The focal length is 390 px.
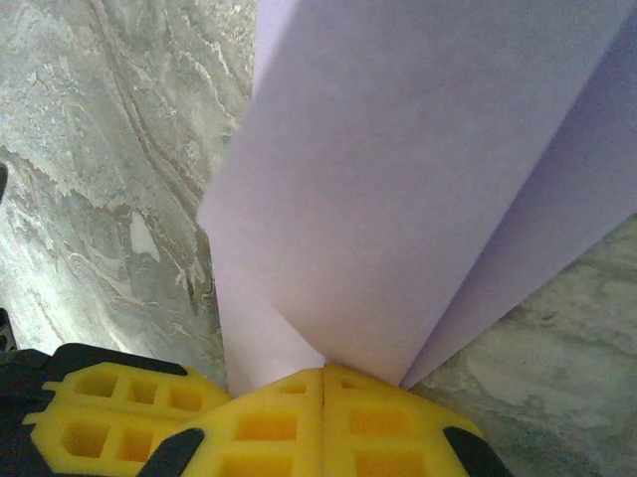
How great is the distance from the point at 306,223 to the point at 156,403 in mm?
73

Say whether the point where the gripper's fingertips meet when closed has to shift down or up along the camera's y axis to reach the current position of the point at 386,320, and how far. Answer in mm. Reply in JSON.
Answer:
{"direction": "up", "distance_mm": 19}

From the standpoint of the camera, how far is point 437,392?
0.08m

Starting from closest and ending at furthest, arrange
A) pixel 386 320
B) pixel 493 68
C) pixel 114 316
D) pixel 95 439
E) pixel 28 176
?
1. pixel 493 68
2. pixel 386 320
3. pixel 95 439
4. pixel 114 316
5. pixel 28 176

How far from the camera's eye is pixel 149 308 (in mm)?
158

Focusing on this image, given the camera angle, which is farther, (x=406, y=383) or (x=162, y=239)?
(x=162, y=239)

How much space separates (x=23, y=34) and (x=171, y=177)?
0.12 meters

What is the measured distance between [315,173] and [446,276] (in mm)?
33

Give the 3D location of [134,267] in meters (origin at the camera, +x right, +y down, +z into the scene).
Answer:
(-0.075, 0.012, 0.157)

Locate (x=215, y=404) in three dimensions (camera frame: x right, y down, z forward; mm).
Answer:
(-33, 52, 121)

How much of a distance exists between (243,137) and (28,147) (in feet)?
0.62

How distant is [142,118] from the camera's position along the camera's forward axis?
122 millimetres

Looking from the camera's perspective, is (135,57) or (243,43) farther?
(135,57)

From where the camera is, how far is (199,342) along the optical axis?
5.37 inches

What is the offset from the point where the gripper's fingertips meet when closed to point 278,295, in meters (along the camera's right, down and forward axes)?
(-0.012, -0.021, 0.005)

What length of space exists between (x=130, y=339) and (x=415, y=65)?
176 millimetres

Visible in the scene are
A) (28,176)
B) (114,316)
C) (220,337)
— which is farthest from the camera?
(28,176)

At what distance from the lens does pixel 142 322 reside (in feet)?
0.55

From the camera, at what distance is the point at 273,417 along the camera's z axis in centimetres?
7.1

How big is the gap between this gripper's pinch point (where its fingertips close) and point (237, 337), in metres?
0.04

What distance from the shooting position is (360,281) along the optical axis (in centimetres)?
7.8

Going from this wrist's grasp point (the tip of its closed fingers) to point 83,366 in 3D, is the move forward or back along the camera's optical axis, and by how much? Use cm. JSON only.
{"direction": "forward", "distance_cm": 2.1}

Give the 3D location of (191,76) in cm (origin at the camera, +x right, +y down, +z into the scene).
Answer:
(-3.3, -4.2, 10.0)

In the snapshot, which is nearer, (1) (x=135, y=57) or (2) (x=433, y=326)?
(2) (x=433, y=326)

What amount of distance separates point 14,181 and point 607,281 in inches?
12.30

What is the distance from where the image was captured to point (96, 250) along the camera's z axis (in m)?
0.18

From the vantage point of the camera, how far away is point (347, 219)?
0.08 meters
